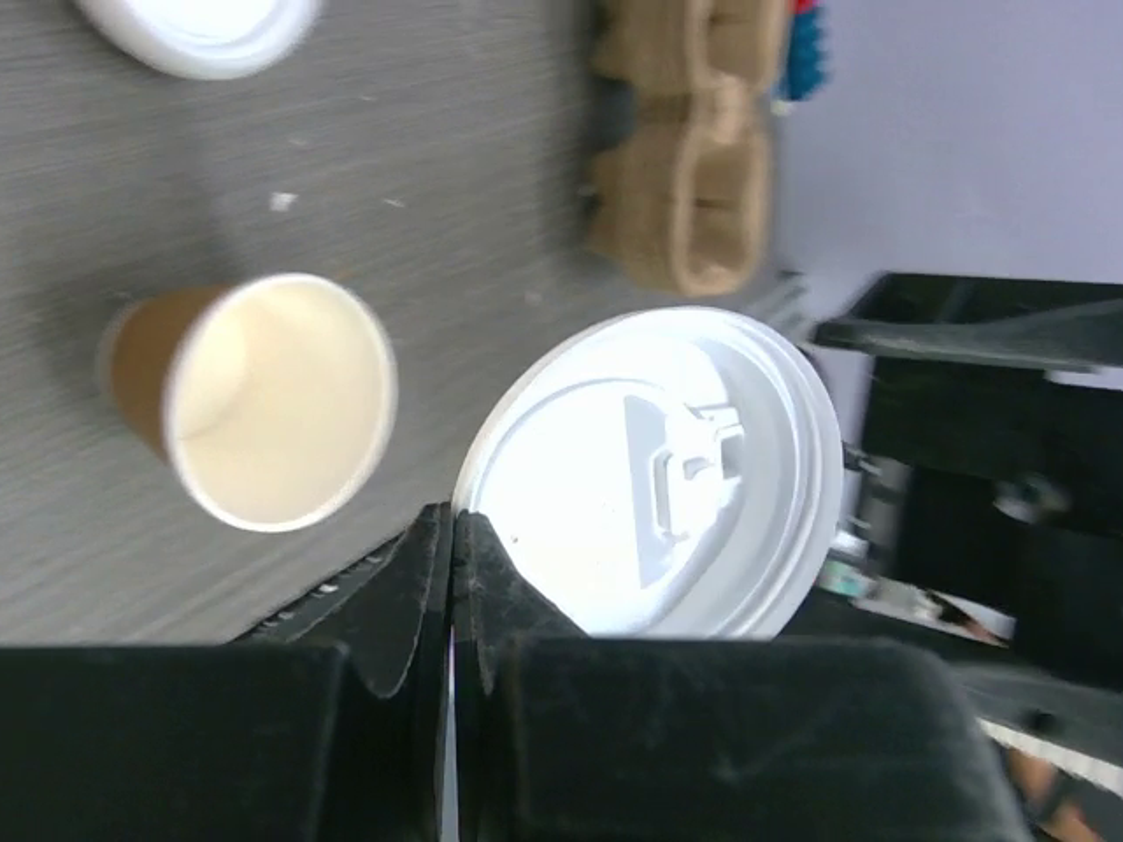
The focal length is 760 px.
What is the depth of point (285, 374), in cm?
31.4
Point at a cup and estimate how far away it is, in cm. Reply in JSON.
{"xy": [246, 369], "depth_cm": 33.5}
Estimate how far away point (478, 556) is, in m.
0.11
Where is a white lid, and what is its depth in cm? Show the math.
Location: (206, 39)
Opposite edges: (109, 39), (300, 39)
Size in the image = 300 − 109 = 191 px
Real size ≈ 6.6 cm
Depth = focal length × real size ÷ size in the image = 760 × 6.6 ÷ 191 = 26.3 cm
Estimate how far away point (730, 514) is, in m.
0.17
